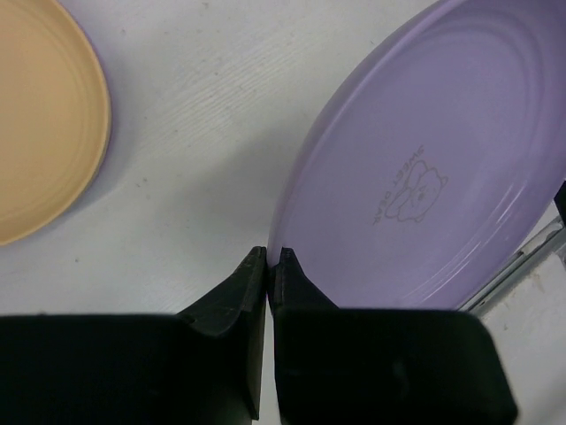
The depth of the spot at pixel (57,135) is 27.6cm.
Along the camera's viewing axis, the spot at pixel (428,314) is 3.4cm out.
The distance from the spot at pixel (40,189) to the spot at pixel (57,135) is 4.7cm.
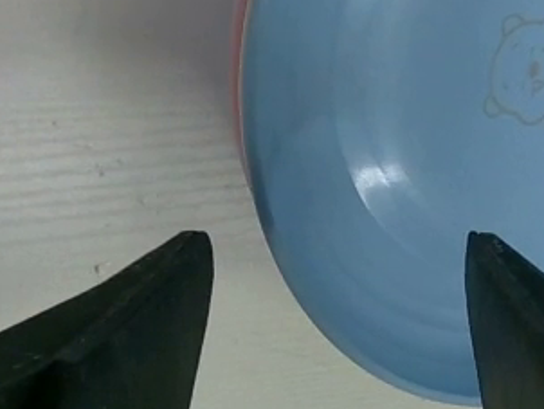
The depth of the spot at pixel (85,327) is 9.6cm.
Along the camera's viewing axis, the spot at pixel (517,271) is 11.3cm out.
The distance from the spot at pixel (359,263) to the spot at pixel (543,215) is 6.5cm.
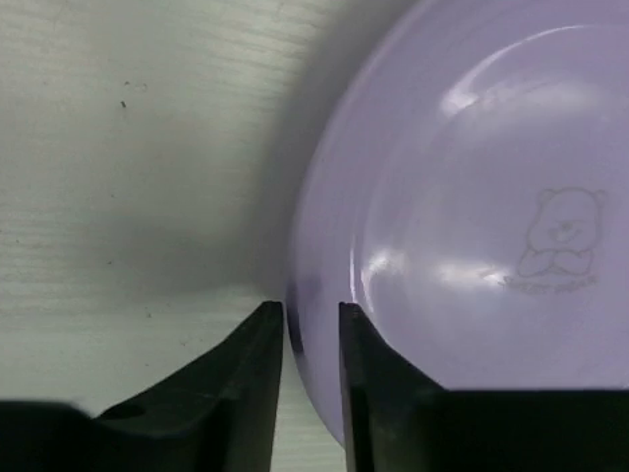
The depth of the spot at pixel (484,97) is 15.4cm.
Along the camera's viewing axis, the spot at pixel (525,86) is 15.6cm out.
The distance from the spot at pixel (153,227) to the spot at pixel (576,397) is 12.9cm.
